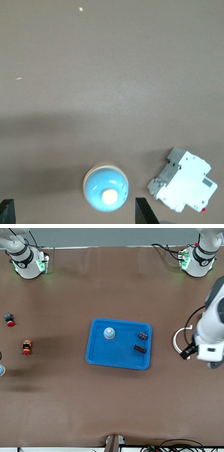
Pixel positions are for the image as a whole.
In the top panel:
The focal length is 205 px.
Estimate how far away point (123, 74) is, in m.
0.289
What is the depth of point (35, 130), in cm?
28.7
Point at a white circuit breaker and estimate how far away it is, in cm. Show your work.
Position in the image: (182, 181)
Opposite edges: (169, 208), (201, 158)
Size in pixels = sqrt((201 - 169)^2 + (208 - 158)^2) = 59 px
True size ≈ 7.9 cm
Depth = focal length * true size / size in pixels = 205 * 7.9 / 59 = 27.4 cm
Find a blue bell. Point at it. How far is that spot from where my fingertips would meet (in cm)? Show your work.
Where the fingertips would meet: pixel (74, 201), depth ≈ 16.4 cm
Blue bell: pixel (107, 188), depth ≈ 26.1 cm
Forward = object depth - fingertip depth = 26.1 - 16.4 = 9.7 cm
Right of the fingertips ≈ 3.5 cm
Down from the fingertips ≈ 1.8 cm
Straight-line distance = sqrt(forward^2 + right^2 + down^2) = sqrt(9.7^2 + 3.5^2 + 1.8^2) = 10.5 cm
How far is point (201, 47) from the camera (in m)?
0.293
